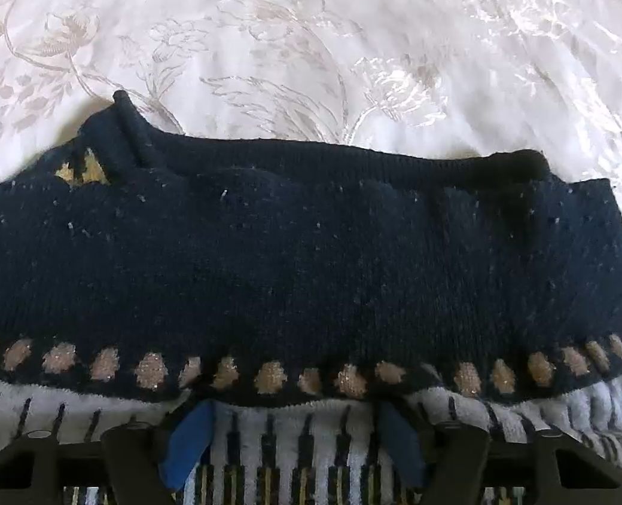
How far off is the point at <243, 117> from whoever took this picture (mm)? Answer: ~196 mm
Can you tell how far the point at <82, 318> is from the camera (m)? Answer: ~0.133 m
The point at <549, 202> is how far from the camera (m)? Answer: ~0.165 m
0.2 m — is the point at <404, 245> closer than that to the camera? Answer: yes
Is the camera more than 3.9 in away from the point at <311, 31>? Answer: yes
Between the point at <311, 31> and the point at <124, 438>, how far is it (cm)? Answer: ~22.2 cm
